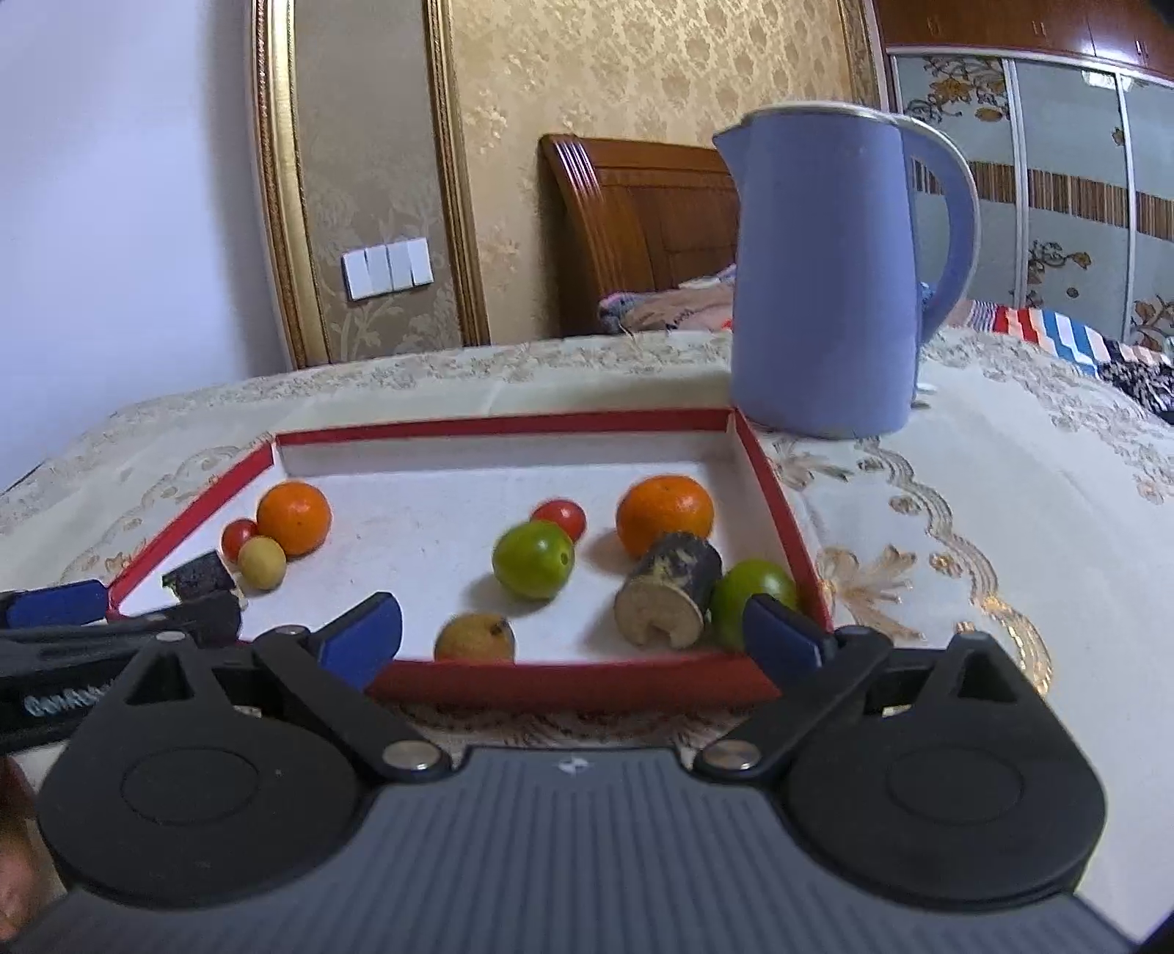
Would the gripper, opening to 0.018 m, be wide enough for the green tomato at [532, 555]? Return a boolean.

False

Imagine the robot picked up the blue kettle and placed it at the green tomato at [532, 555]. Would it have moved the object closer to the camera or farther from the camera?

Closer

In the photo, is the smaller orange at [291, 511] further right or further left than the green tomato at [532, 555]?

Left

With respect to the tray at [422, 498], where is the green tomato at [532, 555] in depth from the camera: farther or closer?

Closer

Where the blue kettle is the reference, is the smaller orange at [291, 511] right or left of it in the photo?

Left

On the image's horizontal axis, does the tray at [422, 498] fall left or right of the blue kettle?

Left

Moving the blue kettle toward the green tomato at [532, 555]: up or down, as seen in the picture?

Down

quick one: in the image, would the smaller orange at [291, 511] go down or up to get to the blue kettle?

Up

